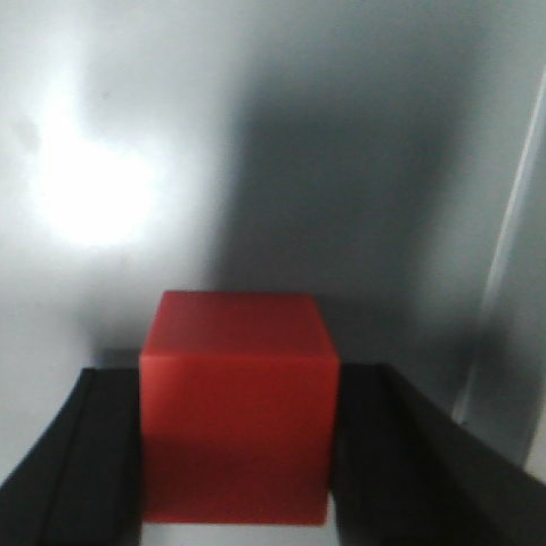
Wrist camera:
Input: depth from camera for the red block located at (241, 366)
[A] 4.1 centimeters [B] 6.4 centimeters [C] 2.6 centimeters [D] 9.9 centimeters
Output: D
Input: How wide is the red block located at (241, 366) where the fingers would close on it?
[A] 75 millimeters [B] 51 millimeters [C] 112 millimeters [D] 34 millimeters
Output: D
